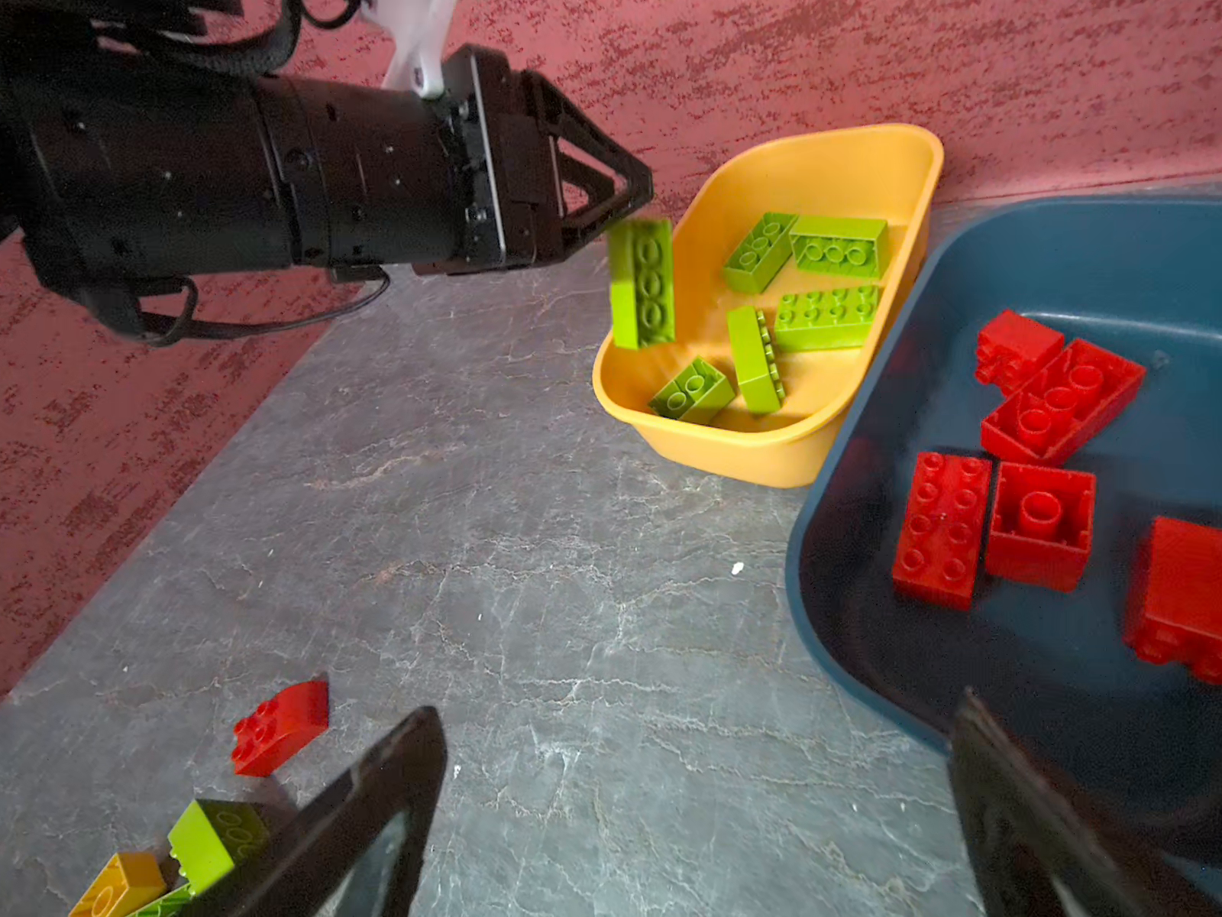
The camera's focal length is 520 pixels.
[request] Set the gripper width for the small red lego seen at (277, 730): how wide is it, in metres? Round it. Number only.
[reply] 0.04
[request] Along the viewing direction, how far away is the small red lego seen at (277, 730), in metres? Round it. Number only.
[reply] 0.31
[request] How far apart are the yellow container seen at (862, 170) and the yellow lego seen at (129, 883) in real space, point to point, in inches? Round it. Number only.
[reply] 24
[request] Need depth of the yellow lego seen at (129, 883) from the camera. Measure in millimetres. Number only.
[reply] 290
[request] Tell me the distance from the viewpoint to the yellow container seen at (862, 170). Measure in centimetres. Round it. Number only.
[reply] 36
